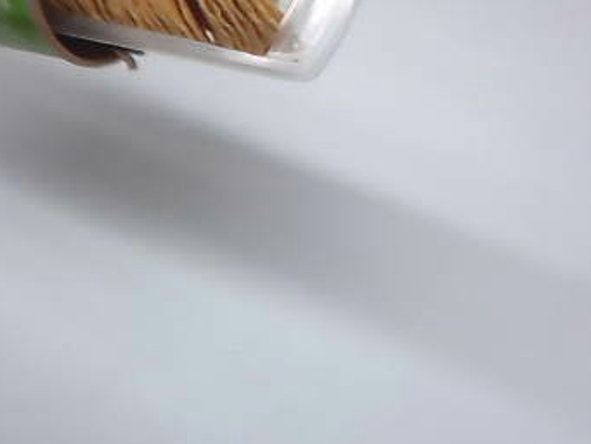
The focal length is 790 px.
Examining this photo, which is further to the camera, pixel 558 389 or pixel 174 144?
pixel 174 144

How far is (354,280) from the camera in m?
0.386

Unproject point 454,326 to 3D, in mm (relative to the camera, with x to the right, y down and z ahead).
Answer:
(74, 48, 371)

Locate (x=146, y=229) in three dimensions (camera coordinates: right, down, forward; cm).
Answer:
(-7.8, 0.4, 41.1)

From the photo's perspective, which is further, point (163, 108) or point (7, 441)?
point (163, 108)

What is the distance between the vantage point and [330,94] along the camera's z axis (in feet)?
1.427

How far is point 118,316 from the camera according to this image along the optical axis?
392mm

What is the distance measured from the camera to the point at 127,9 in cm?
21.5

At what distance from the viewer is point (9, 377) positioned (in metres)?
0.384

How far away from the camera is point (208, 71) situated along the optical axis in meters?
0.452

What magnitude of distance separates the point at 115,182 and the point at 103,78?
73mm

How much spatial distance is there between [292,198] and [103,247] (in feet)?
0.333

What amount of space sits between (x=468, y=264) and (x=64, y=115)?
0.241m

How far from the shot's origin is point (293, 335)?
1.239 feet

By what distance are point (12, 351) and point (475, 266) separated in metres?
0.229

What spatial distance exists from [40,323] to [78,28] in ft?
0.676

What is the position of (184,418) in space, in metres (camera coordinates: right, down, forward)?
(-0.051, 0.090, 0.366)

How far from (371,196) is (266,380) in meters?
0.107

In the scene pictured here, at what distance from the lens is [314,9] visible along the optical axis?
8.10 inches

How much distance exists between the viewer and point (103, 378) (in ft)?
1.242
